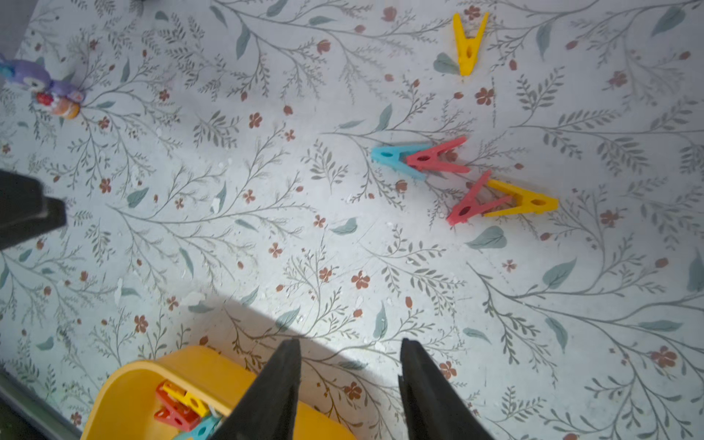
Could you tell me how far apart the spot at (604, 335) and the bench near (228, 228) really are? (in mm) 356 millimeters
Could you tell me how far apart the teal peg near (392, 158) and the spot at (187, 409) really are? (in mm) 302 millimeters
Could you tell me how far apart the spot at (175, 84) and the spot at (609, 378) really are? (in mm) 510 millimeters
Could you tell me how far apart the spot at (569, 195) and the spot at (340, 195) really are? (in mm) 204 millimeters
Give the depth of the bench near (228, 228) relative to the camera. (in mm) 270 millimeters
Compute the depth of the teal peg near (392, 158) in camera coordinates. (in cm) 23.2 centimeters
